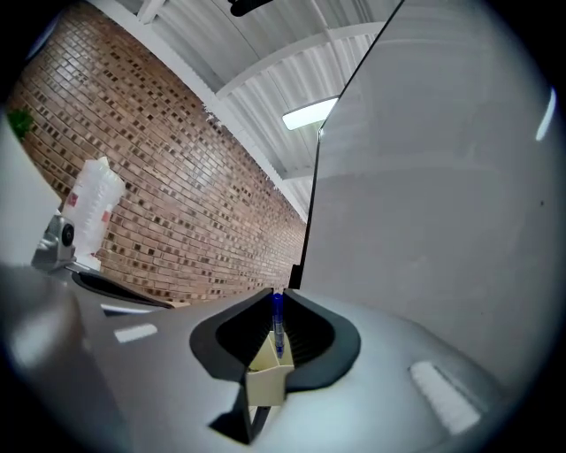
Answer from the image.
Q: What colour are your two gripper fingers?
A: Black
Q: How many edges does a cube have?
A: Twelve edges
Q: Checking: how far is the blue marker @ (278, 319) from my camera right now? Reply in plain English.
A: That's 9.5 cm.
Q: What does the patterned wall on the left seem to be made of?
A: Brick
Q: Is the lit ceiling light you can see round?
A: No, the lit ceiling light is a long rectangle.
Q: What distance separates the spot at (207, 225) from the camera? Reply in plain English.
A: Roughly 118.1 cm.
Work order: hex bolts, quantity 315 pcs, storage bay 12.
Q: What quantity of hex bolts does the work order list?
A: The work order lists 315 pcs of hex bolts.
